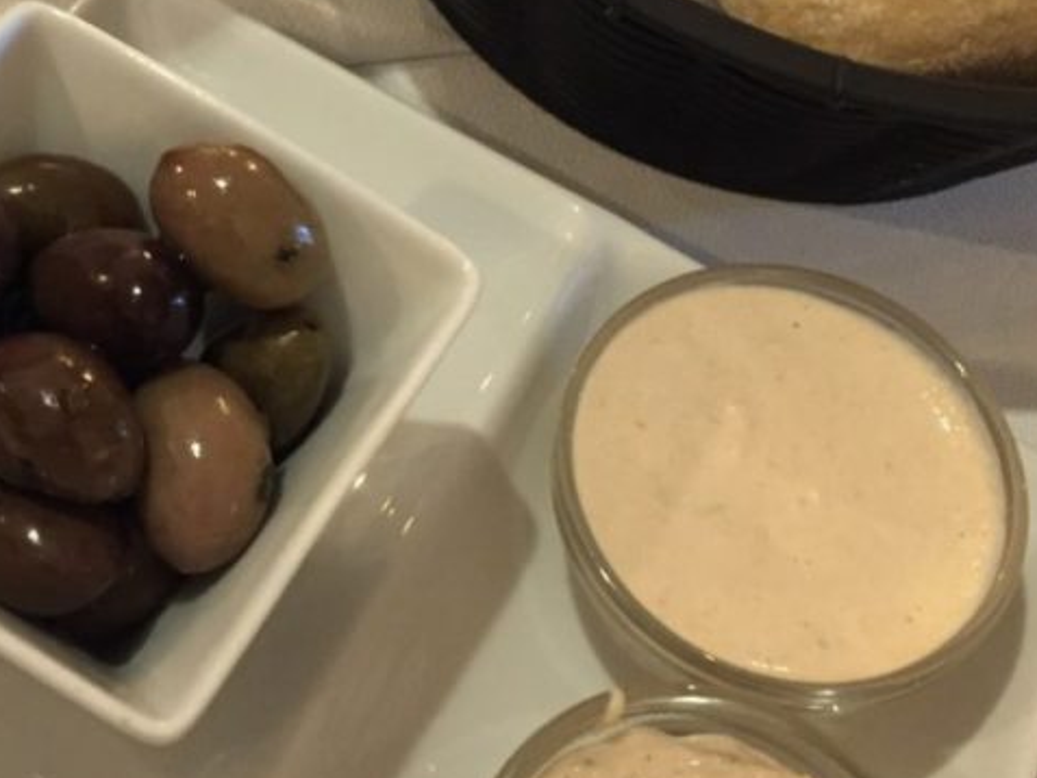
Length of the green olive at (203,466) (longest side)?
24 mm
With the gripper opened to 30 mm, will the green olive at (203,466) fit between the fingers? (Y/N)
Y
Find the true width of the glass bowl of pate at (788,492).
66 mm
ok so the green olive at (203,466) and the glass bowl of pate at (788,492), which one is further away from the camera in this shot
the glass bowl of pate
